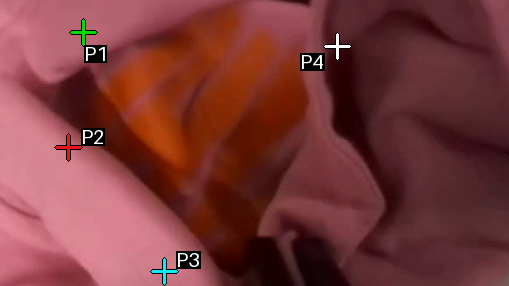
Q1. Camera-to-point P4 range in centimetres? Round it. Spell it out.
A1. seventeen centimetres

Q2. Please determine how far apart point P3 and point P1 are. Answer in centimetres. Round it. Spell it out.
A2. seven centimetres

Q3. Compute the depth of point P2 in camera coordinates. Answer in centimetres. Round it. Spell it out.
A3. seventeen centimetres

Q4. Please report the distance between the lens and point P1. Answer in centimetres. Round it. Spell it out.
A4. seventeen centimetres

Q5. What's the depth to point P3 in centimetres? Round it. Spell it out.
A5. seventeen centimetres

